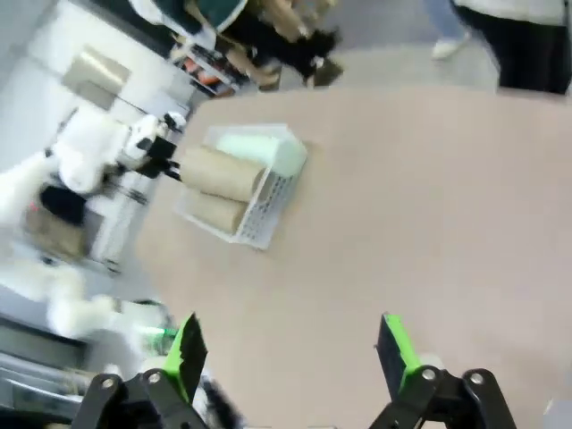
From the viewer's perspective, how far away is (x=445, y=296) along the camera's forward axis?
31.9 cm

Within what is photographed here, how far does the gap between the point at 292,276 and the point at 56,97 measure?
4.03 m

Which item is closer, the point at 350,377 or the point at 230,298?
the point at 350,377

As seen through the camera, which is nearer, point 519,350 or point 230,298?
point 519,350

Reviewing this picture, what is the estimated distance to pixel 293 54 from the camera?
6.607ft

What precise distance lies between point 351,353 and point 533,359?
21.6 cm

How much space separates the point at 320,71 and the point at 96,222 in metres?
3.34

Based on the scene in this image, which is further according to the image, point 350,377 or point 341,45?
point 341,45

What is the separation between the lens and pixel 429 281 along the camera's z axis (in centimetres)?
33.8

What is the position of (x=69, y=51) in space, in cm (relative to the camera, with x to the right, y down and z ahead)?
(-262.6, -211.2, 283.4)

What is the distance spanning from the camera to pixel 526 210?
0.917 feet

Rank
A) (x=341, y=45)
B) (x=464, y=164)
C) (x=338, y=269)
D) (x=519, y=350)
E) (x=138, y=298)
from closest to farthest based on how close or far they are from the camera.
1. (x=519, y=350)
2. (x=464, y=164)
3. (x=338, y=269)
4. (x=341, y=45)
5. (x=138, y=298)

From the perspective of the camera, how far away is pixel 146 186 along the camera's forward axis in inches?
158.75

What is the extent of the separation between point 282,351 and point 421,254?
0.798ft

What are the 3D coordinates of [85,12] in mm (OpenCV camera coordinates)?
(-2471, -2625, 2748)

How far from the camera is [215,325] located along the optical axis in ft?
1.93

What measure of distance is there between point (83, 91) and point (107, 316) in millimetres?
3524

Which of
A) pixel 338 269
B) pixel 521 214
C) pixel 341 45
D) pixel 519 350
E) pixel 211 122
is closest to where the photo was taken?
pixel 519 350

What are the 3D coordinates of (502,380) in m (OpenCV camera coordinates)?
(0.209, 0.149, 0.242)

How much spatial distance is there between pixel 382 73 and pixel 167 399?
1974 mm

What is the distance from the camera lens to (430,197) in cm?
37.1

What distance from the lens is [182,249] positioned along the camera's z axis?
30.92 inches

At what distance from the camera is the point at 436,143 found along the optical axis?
1.273ft
